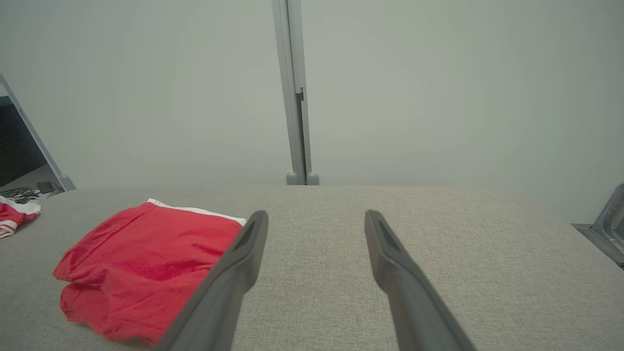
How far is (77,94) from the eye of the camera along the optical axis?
2.492 ft

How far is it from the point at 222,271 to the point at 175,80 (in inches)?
32.12

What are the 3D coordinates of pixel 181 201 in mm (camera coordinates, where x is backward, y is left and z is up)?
(-448, 244, -11)

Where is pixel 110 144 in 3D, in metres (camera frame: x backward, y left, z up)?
(-0.848, 0.722, 0.182)

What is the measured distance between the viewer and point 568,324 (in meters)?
0.213

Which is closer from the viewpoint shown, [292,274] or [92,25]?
[292,274]

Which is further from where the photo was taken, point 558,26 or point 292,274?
point 558,26

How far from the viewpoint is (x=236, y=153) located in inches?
31.68

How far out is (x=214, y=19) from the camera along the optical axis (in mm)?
607

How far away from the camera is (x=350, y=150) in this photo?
0.742 m

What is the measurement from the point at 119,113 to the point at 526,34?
1167mm

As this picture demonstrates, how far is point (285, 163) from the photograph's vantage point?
2.633ft

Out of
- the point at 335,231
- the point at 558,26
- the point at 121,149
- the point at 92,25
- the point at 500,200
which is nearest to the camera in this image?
the point at 335,231

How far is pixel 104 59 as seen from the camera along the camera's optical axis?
27.20 inches

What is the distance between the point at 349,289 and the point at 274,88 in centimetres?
60.1

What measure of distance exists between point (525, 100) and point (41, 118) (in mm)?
1546

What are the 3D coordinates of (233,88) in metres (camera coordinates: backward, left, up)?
(-0.694, 0.226, 0.308)

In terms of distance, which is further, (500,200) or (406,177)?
(406,177)

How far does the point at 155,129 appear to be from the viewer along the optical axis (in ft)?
2.611

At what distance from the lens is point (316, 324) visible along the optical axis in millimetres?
228

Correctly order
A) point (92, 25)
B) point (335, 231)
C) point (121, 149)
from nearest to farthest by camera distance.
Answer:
point (335, 231), point (92, 25), point (121, 149)

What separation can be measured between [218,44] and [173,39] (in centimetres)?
13.0

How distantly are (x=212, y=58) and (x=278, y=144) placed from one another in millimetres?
297
